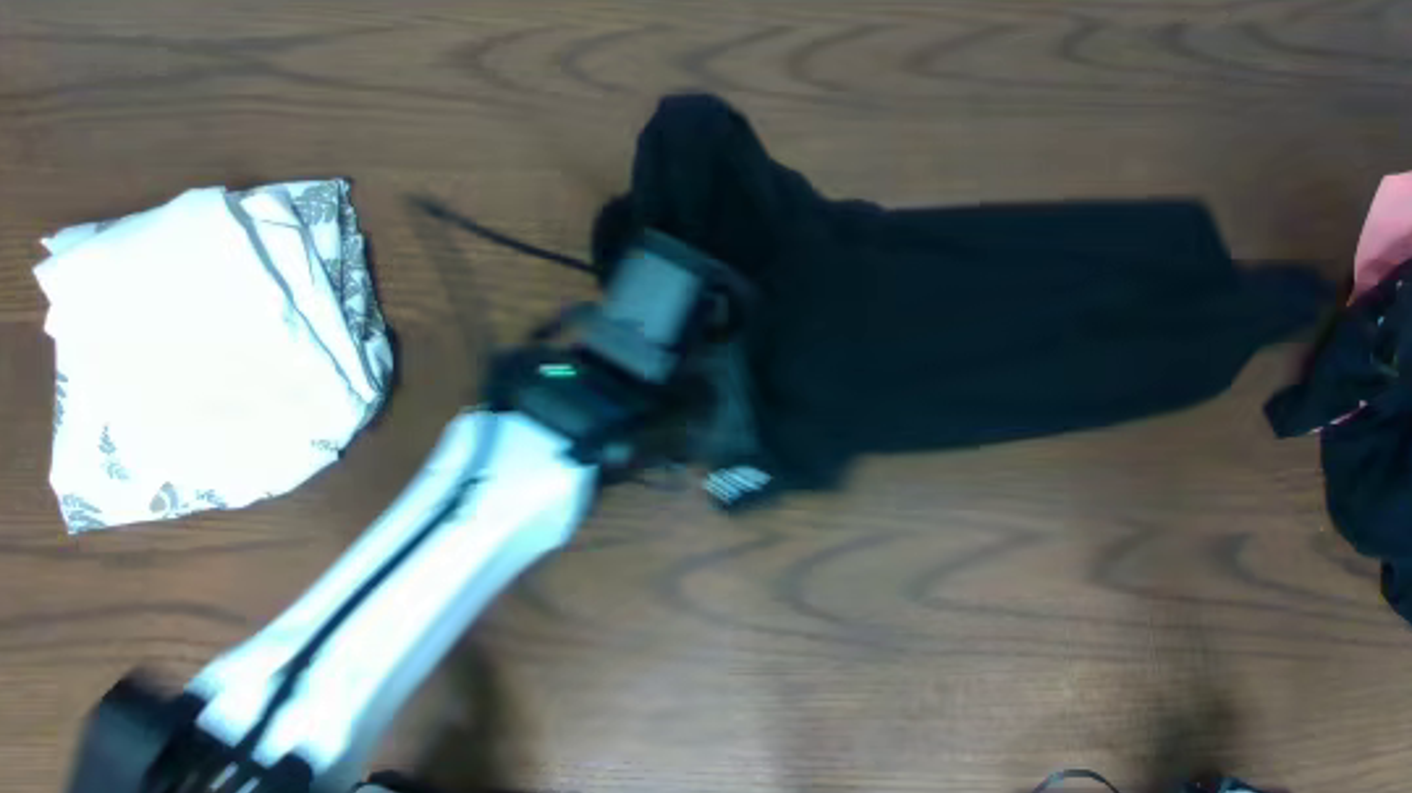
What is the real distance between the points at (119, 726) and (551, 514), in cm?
18.8
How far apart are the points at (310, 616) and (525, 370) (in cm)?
15.9
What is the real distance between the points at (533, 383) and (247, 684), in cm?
18.9
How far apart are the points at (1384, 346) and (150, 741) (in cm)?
60.4
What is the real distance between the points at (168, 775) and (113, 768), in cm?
5.0
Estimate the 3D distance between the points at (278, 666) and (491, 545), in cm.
9.7
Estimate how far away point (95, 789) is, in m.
0.42
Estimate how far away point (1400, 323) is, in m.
0.64
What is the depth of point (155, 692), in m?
0.42
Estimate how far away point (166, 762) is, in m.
0.46
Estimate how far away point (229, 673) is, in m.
0.43
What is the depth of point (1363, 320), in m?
0.70
